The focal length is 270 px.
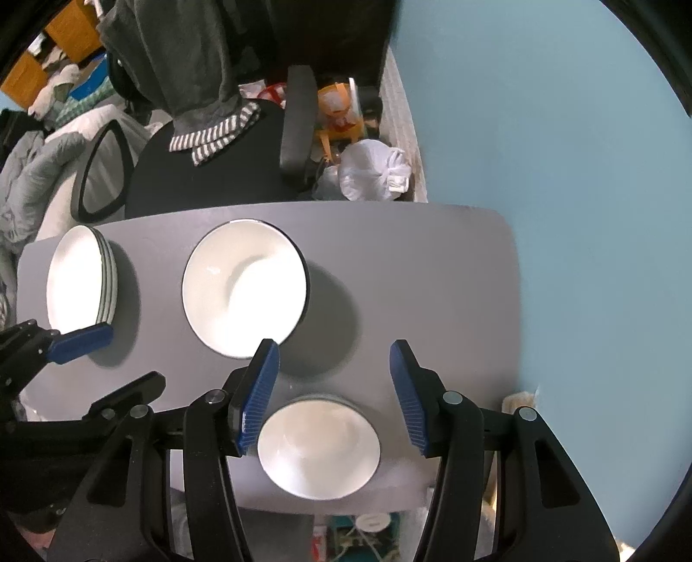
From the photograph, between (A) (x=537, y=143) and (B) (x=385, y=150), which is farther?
(B) (x=385, y=150)

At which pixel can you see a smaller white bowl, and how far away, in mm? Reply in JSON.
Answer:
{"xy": [318, 447], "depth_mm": 246}

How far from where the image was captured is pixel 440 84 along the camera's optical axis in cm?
38.7

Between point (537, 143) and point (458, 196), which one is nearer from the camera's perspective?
point (537, 143)

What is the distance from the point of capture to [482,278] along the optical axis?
0.877 feet

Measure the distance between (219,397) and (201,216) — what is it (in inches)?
10.27

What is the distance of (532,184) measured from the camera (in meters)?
0.22

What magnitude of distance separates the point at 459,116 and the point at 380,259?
0.32 m

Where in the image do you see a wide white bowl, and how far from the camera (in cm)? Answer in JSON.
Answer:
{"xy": [244, 286], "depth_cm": 25.1}

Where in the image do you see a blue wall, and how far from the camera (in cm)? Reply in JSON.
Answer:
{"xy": [539, 129], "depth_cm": 18.3}

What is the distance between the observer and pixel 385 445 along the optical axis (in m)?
0.25

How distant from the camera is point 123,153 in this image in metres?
0.49

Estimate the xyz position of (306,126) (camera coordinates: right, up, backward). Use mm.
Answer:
(-43, 235, -356)

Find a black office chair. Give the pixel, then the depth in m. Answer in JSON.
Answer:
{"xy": [207, 173], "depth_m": 0.524}

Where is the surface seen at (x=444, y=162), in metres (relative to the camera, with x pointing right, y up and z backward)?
(0.216, 0.233, -0.455)

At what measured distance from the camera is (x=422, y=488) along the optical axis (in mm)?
239

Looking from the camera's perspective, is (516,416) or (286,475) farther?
(286,475)

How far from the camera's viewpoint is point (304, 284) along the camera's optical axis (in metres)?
0.19

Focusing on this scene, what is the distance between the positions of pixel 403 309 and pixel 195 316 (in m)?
0.20

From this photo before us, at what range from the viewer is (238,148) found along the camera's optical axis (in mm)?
526

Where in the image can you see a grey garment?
[187,65]

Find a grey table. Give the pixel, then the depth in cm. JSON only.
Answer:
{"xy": [433, 276], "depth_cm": 26.9}

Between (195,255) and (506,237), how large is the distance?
13.17 inches
